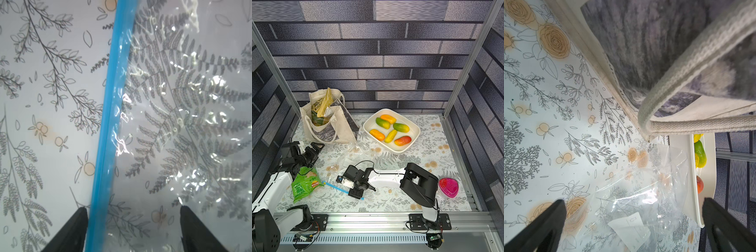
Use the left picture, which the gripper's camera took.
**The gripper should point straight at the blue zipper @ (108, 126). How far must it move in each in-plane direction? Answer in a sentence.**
Pointing the fingers straight at the blue zipper @ (108, 126) calls for a shift of 1.8 centimetres to the left and 4.4 centimetres up.

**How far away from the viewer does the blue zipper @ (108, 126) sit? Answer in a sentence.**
In this image, the depth of the blue zipper @ (108, 126) is roughly 10.5 centimetres.

